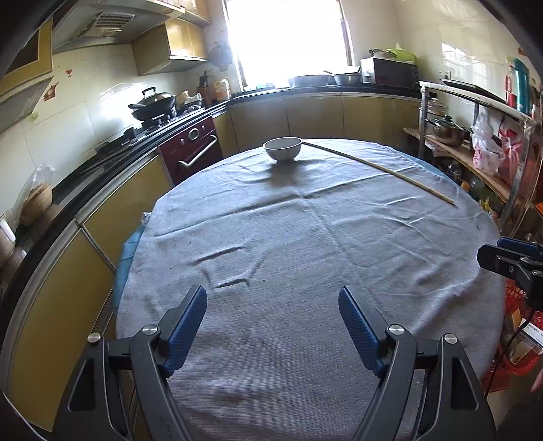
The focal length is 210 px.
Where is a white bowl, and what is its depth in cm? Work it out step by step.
Location: (281, 149)
Endpoints: (265, 150), (300, 147)
Span in pixels = √((300 - 265)² + (150 - 147)²) = 35 px
Physical span ≈ 9.9 cm
Depth = focal length · physical span / span in pixels = 210 · 9.9 / 35 = 59.4 cm
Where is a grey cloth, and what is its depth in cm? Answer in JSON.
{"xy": [272, 237], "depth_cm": 36.2}
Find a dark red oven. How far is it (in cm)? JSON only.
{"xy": [195, 149], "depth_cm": 91.3}
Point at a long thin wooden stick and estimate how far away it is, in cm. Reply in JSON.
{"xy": [345, 155], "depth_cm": 58.1}
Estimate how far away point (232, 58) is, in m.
1.463
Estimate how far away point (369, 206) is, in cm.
38.3
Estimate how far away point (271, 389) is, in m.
0.179
